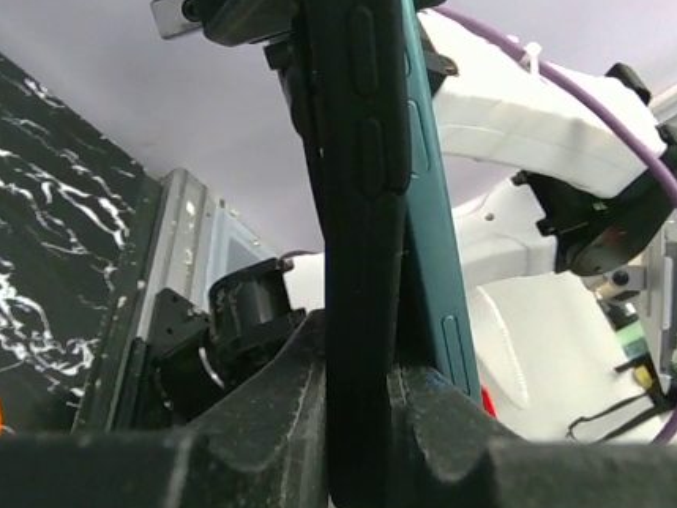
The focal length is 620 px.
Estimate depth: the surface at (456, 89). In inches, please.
~11.1 inches.

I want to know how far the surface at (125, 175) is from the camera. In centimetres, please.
~63.5 centimetres.

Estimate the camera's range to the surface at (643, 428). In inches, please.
~87.9 inches.

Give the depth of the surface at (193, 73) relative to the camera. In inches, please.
~25.1 inches.

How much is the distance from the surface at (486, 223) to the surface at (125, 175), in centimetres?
~38.2 centimetres.

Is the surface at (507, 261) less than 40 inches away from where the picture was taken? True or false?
True.

